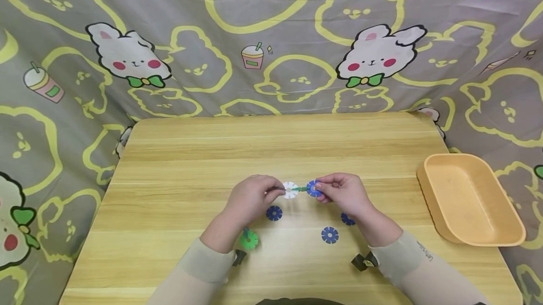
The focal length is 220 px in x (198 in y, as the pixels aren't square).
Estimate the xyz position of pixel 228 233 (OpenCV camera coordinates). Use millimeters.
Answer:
(-75, 156, 381)

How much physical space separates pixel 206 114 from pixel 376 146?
0.564m

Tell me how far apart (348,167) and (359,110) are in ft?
0.782

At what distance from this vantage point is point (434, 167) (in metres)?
0.543

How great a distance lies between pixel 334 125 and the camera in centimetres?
70.9

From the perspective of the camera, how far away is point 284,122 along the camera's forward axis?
2.389ft

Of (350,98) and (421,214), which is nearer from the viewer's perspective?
(421,214)

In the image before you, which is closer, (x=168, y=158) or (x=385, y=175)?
(x=385, y=175)

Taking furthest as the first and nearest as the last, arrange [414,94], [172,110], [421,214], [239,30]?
[172,110] > [414,94] > [421,214] > [239,30]

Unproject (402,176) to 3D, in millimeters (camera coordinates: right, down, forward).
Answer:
(366, 73, 595)

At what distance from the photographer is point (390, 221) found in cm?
39.2

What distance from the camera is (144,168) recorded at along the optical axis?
2.169 ft

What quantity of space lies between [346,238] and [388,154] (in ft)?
1.000

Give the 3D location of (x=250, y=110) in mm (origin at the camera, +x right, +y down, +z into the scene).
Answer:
(-69, -156, 733)

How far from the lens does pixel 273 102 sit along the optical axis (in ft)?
2.277

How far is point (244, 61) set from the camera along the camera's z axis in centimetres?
55.1

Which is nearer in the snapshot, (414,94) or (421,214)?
(421,214)

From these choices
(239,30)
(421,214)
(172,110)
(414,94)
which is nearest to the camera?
(239,30)

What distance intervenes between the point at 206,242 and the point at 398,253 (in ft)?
1.094

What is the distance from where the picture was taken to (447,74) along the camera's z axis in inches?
21.45

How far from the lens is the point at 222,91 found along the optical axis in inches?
25.47

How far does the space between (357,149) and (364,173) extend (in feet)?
0.293

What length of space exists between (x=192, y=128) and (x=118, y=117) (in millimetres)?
217
